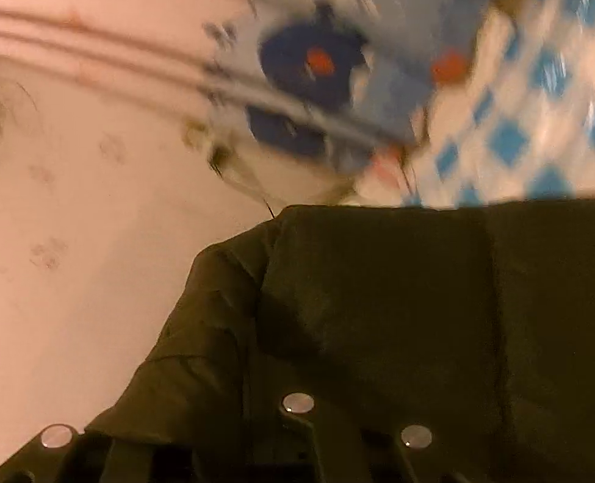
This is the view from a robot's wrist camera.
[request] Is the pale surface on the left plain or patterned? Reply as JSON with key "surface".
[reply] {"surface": "patterned"}
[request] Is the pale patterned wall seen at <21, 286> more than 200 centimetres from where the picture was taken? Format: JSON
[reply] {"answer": false}
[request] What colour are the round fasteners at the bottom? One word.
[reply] Silver
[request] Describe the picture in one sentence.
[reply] A dark padded fabric item fills the lower part of the view above some dark gripper parts, with a pale patterned surface, thin pipe-like bars, a blue printed item and a blue-and-white checked material blurred behind it.
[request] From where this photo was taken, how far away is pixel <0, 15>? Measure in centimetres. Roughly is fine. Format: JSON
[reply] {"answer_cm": 67}
